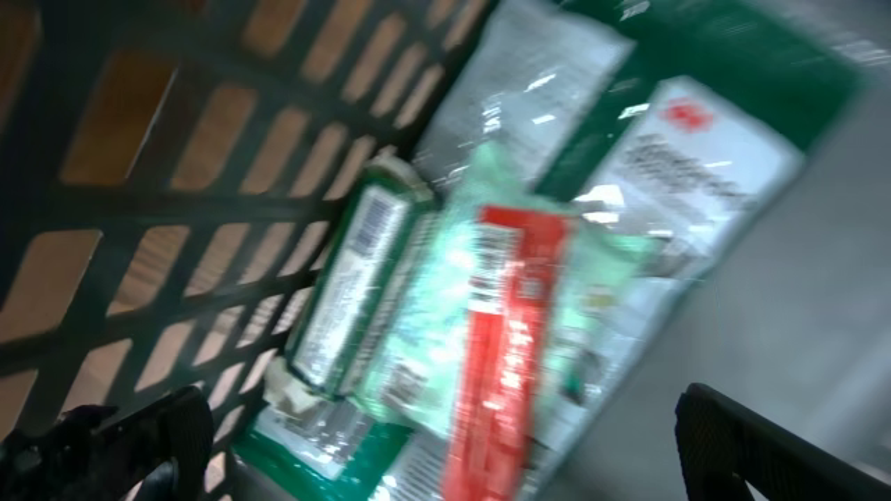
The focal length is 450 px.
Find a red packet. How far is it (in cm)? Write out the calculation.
Location: (521, 235)
Edges: (466, 352), (538, 362)
Span in the image = √((538 - 466)² + (362 - 352)²) = 73 px
Real span ≈ 2.7 cm
Depth = focal length × real span / span in the image = 450 × 2.7 / 73 = 16.6 cm
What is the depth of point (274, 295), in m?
0.171
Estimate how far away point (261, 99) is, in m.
0.104
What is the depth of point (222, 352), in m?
0.163
